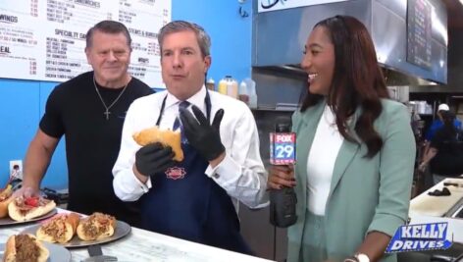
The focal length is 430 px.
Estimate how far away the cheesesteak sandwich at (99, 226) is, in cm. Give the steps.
Edge pixels: (77, 226), (115, 226)
Physical span ≈ 10.6 cm
Span in the image = 115 − 77 = 38 px
Depth = focal length × physical span / span in the image = 430 × 10.6 / 38 = 119.9 cm
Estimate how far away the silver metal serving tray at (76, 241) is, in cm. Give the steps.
Edge pixels: (22, 232), (131, 228)
Physical span ≈ 30.4 cm
Span in the image = √((131 − 22)² + (232 − 228)²) = 109 px
Depth = focal length × physical span / span in the image = 430 × 30.4 / 109 = 119.9 cm
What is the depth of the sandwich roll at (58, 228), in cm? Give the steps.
Edge pixels: (36, 230), (76, 230)
Physical span ≈ 10.8 cm
Span in the image = 76 − 36 = 40 px
Depth = focal length × physical span / span in the image = 430 × 10.8 / 40 = 116.1 cm
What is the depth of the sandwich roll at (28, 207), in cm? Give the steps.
Edge pixels: (7, 207), (55, 207)
Physical span ≈ 15.5 cm
Span in the image = 55 − 7 = 48 px
Depth = focal length × physical span / span in the image = 430 × 15.5 / 48 = 138.9 cm
